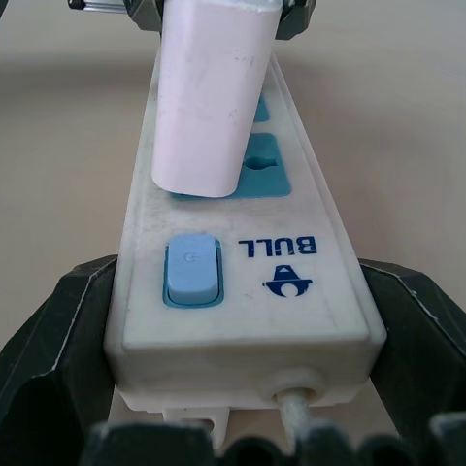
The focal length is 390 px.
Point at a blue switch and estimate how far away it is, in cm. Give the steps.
Position in the image: (192, 266)
Endpoints: (166, 269), (217, 269)
Apparent span = 217 − 166 = 51 px
True span ≈ 1.1 cm
Distance = focal length × true span ÷ apparent span = 390 × 1.1 ÷ 51 = 8.4 cm
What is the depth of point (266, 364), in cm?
7.5
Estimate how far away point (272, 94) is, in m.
0.144
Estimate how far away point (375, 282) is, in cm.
8.1
